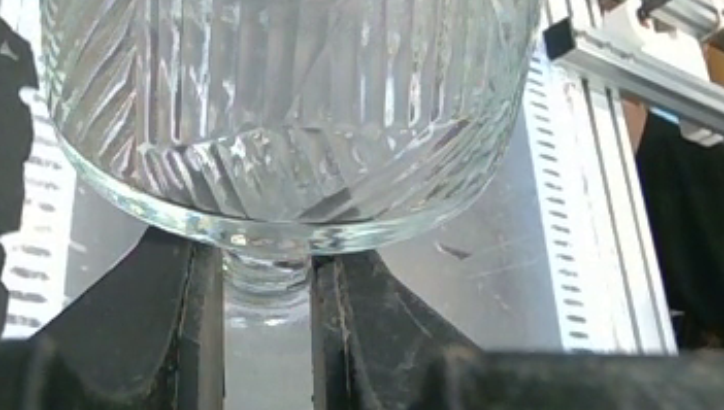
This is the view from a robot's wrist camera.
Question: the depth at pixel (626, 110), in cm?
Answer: 79.0

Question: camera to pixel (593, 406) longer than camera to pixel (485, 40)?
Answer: No

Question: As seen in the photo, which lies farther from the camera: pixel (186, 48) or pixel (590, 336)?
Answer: pixel (590, 336)

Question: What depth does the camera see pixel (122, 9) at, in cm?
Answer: 9.2

